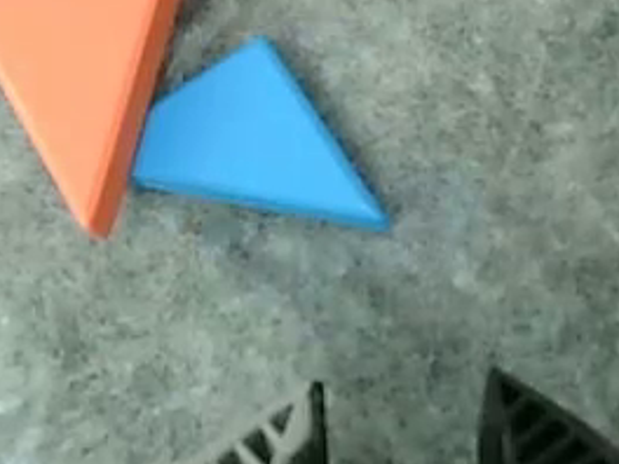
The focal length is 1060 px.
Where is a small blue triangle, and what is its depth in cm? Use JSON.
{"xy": [240, 139], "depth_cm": 15.0}
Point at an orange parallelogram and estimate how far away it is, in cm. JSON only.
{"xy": [73, 24], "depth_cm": 14.6}
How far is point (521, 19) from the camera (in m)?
0.163
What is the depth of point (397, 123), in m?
0.160
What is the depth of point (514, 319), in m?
0.152
